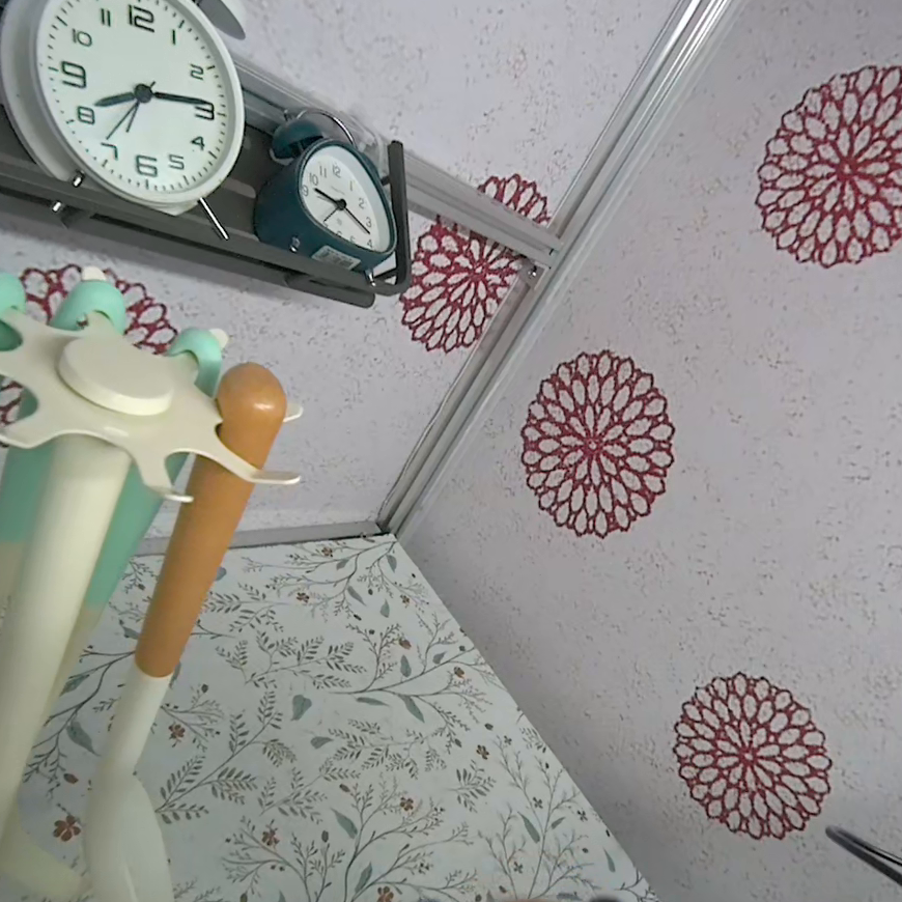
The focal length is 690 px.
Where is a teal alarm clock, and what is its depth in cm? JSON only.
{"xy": [322, 202], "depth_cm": 47.9}
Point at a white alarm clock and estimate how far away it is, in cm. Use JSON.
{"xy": [121, 94], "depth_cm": 34.7}
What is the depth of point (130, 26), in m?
0.34
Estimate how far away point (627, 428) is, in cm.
81.1
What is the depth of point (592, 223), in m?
0.79
